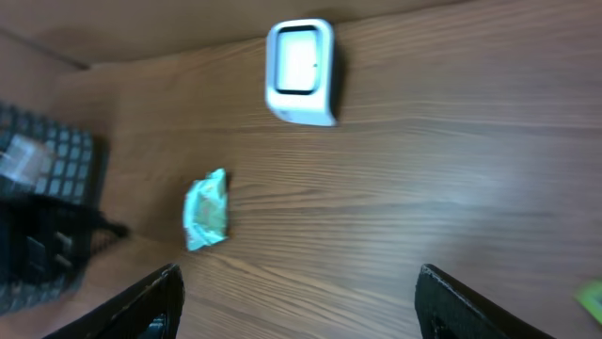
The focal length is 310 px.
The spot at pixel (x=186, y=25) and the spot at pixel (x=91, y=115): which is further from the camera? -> The spot at pixel (x=91, y=115)
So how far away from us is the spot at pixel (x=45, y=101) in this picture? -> Around 87.4 cm
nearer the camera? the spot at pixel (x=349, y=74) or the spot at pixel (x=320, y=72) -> The spot at pixel (x=320, y=72)
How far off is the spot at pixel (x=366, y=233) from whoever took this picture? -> Around 39.0 cm
